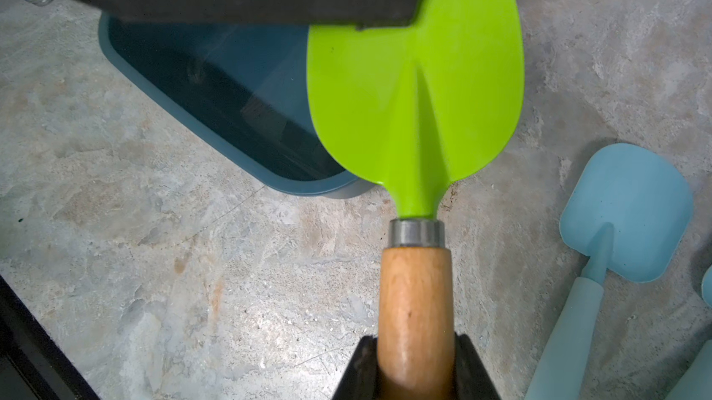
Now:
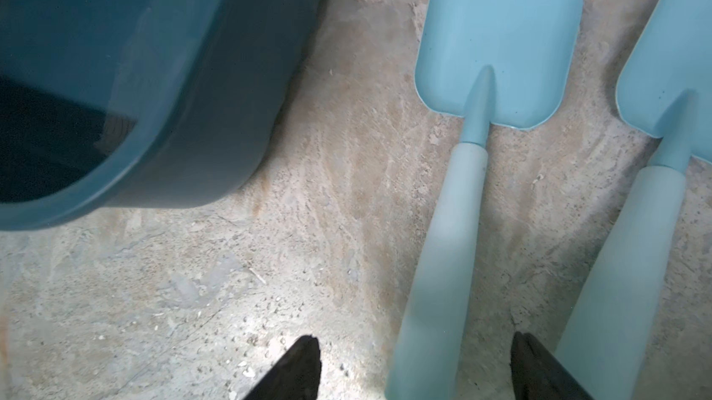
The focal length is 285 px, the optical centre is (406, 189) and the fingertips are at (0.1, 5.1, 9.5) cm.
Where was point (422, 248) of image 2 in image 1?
[544, 343]
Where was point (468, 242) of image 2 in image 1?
[583, 353]
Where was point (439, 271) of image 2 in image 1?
[559, 367]
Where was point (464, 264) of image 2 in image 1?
[579, 368]
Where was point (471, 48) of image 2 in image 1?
[601, 208]
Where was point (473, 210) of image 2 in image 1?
[590, 330]
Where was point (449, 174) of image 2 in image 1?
[574, 297]
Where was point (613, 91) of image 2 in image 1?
[700, 275]
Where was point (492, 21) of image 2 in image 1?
[621, 196]
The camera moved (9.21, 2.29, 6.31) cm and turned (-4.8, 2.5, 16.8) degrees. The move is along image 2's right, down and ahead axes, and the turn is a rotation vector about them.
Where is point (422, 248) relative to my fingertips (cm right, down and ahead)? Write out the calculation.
Same point in image 1: (544, 343)
Lens distortion: small
With the camera's turn undone = (544, 343) rotated by (4.8, -2.5, -16.8) degrees = (558, 269)
Shift in x = 558 − 422 = 136 px
Pixels from centre = 558 − 406 = 152 px
Depth = (focal length × move right − pixels from centre × move ahead) ÷ shift = (285 × 9.21 − 152 × 6.31) ÷ 136 = (2624.85 − 959.12) ÷ 136 = 1665.73 ÷ 136 = 12.2 cm
Right of the camera = (x − centre x) × depth ÷ focal length = (422 − 406) × 12.2 ÷ 285 = 0.7 cm
Down from the camera = (y − centre y) × depth ÷ focal length = (248 − 189) × 12.2 ÷ 285 = 2.5 cm
Offset = (right, down, depth) − fingertips = (0.7, 2.5, 12.2) − (0.1, 5.1, 9.5) = (0.6, -2.6, 2.7) cm
Is that point where the fingertips would close? no
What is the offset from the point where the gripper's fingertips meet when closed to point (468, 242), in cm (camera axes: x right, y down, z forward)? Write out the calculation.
Same point in image 1: (583, 353)
Lens distortion: small
With the camera's turn undone = (583, 353) rotated by (4.8, -2.5, -16.8) degrees = (594, 267)
Shift in x = 594 − 468 = 126 px
Pixels from centre = 594 − 406 = 188 px
Depth = (focal length × move right − pixels from centre × move ahead) ÷ shift = (285 × 9.21 − 188 × 6.31) ÷ 126 = (2624.85 − 1186.28) ÷ 126 = 1438.57 ÷ 126 = 11.4 cm
Right of the camera ≈ 2.4 cm
Down from the camera ≈ 1.9 cm
Offset = (right, down, depth) − fingertips = (2.4, 1.9, 11.4) − (0.1, 5.1, 9.5) = (2.3, -3.2, 1.9) cm
Is that point where the fingertips would close? no
